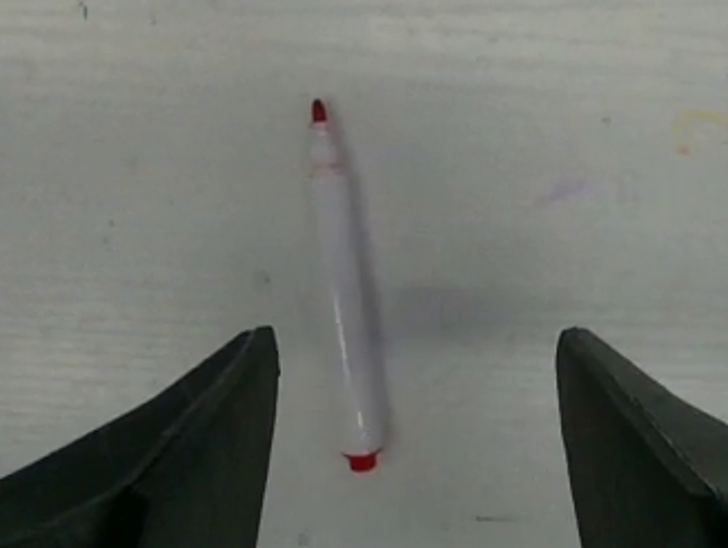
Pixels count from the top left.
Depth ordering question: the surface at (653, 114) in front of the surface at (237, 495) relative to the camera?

no

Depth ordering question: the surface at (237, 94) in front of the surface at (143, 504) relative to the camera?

no

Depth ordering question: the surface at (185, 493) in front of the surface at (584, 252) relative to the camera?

yes

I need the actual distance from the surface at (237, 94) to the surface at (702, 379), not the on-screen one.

about 13.1 cm

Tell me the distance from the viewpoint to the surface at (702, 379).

about 21.2 cm

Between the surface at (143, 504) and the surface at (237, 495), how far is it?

about 3.7 cm

